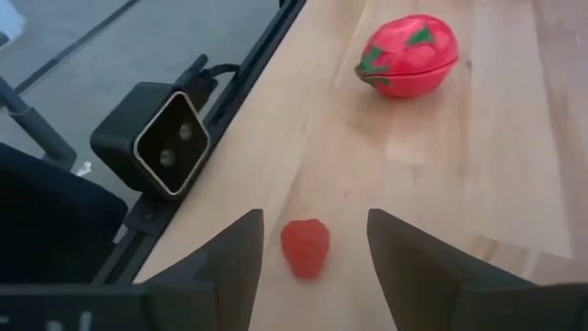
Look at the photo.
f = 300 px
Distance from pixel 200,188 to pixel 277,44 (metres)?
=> 0.146 metres
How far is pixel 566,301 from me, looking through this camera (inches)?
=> 1.5 inches
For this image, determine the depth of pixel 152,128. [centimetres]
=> 13.6 centimetres
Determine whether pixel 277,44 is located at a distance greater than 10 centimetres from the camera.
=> yes
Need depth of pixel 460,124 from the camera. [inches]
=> 7.3 inches
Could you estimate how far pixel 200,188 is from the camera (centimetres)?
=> 17.4 centimetres
